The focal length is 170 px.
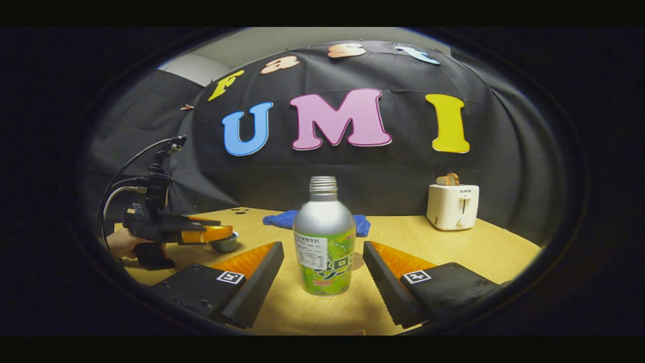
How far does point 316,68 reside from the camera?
20.31 inches

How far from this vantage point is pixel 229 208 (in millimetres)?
785

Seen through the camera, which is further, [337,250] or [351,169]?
[351,169]

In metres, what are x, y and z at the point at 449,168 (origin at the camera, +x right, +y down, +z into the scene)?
(0.458, -0.069, 0.450)

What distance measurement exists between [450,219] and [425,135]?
12.91 inches

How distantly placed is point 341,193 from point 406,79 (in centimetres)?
57.8

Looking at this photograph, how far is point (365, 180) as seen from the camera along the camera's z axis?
56.2 centimetres

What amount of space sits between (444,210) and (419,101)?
17.11 inches

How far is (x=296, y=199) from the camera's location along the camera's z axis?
66.1 centimetres

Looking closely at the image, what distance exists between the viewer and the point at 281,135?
0.61 m

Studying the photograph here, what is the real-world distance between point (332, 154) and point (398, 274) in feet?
1.73

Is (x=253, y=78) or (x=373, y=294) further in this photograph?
(x=253, y=78)

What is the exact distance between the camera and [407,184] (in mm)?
520

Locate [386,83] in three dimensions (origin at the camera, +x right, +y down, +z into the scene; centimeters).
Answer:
(23.5, -43.0, 45.5)

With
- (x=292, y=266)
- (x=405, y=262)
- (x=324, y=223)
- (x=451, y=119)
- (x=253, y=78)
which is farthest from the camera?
(x=253, y=78)

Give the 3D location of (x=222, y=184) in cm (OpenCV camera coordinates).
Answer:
(-56.0, -0.5, 76.9)

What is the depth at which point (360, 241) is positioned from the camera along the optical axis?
359mm

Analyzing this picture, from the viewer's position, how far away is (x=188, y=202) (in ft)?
2.52

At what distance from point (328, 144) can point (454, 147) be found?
1.564 feet

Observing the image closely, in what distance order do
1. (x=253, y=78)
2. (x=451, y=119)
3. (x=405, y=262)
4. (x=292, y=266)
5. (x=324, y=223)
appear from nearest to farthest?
(x=405, y=262) → (x=324, y=223) → (x=292, y=266) → (x=451, y=119) → (x=253, y=78)

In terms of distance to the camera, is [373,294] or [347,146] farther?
[347,146]

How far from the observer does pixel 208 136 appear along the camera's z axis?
737mm

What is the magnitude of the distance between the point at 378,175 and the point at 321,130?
0.28 meters
